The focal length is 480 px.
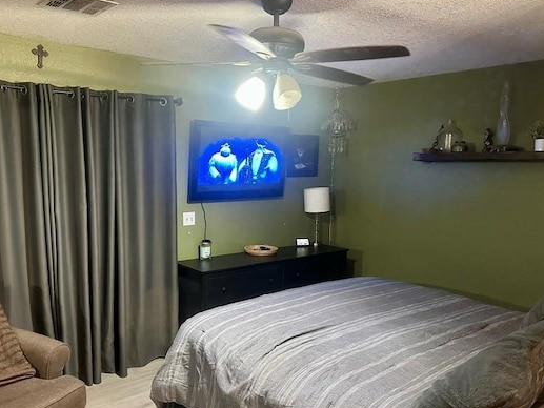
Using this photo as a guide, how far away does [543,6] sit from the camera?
2.42m

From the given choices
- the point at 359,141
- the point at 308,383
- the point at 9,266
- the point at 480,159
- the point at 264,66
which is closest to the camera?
the point at 308,383

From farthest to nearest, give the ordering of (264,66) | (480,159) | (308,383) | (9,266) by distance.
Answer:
1. (480,159)
2. (9,266)
3. (264,66)
4. (308,383)

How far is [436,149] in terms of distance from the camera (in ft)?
13.6

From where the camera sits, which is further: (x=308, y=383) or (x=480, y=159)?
(x=480, y=159)

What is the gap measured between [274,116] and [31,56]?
2.19 m

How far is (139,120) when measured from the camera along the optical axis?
3.52 metres

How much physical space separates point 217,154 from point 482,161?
2158 mm

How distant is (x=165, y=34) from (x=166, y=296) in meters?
1.96

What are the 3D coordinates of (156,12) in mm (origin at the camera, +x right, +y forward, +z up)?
(-605, 2519, 1000)

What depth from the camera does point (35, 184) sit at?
3054 millimetres

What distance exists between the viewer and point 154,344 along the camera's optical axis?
375cm

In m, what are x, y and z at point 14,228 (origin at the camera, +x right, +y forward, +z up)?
(-1.64, 2.98, -0.16)

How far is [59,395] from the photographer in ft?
7.44

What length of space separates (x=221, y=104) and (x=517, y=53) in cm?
227

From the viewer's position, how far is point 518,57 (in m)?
3.55

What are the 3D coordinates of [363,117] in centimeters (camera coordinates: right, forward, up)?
(90, 484, 86)

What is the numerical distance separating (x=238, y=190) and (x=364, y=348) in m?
2.26

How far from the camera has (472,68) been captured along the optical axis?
3.97 meters

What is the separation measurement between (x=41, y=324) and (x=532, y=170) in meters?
3.70

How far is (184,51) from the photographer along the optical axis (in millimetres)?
3364

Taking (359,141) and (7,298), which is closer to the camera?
(7,298)

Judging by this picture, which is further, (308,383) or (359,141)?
(359,141)
